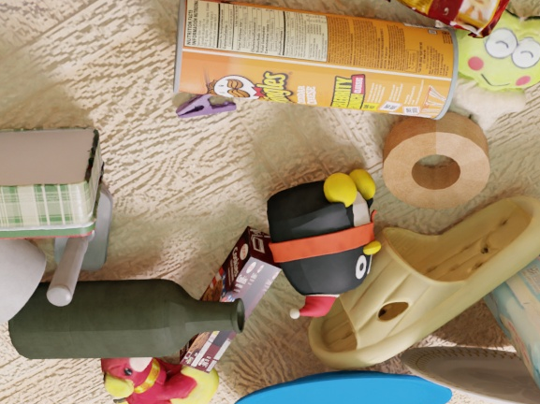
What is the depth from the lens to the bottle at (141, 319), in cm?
77.8
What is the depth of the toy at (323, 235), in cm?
76.1
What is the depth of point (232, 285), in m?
0.805
